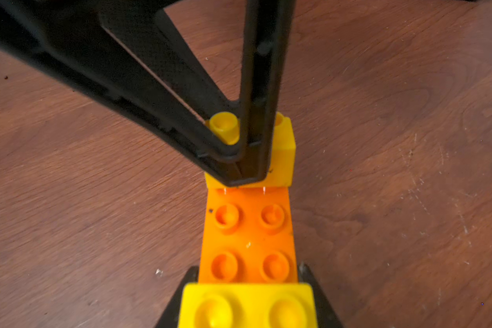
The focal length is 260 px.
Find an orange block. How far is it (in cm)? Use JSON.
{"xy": [246, 244], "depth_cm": 8.6}
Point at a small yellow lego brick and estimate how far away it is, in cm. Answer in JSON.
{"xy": [246, 326], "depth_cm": 6.3}
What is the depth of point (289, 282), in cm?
7.9
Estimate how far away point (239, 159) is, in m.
0.081
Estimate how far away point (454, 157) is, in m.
0.184
